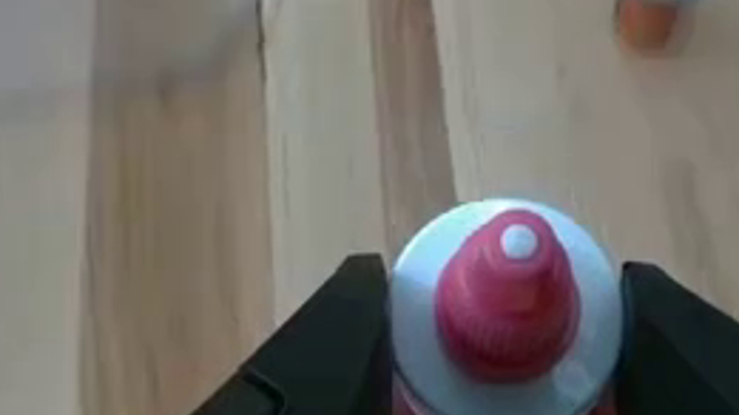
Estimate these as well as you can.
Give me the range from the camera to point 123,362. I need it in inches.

8.3 inches

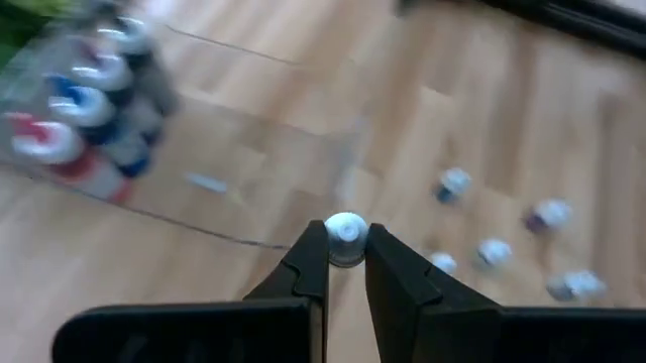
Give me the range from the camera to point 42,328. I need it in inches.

10.2 inches

